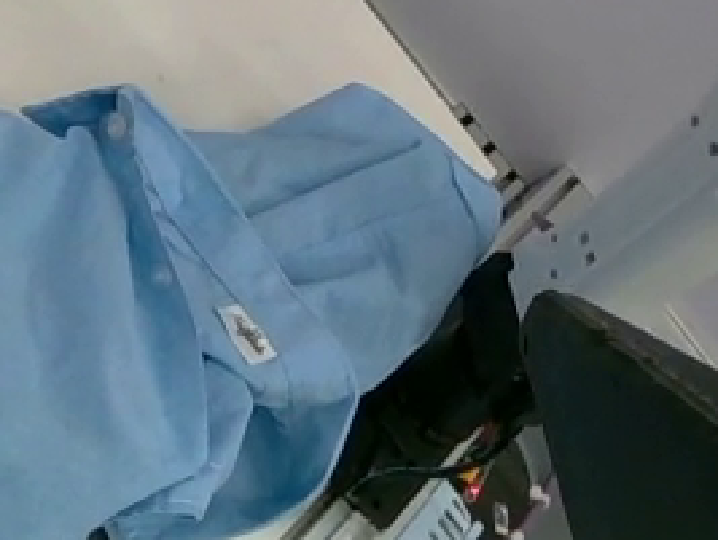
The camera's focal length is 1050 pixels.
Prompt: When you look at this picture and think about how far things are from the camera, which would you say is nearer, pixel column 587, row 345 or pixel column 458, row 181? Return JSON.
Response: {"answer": "pixel column 587, row 345"}

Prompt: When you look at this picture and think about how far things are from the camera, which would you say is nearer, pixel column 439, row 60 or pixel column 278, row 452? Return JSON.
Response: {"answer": "pixel column 278, row 452"}

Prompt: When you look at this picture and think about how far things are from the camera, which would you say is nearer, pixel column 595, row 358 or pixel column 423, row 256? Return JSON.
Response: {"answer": "pixel column 595, row 358"}

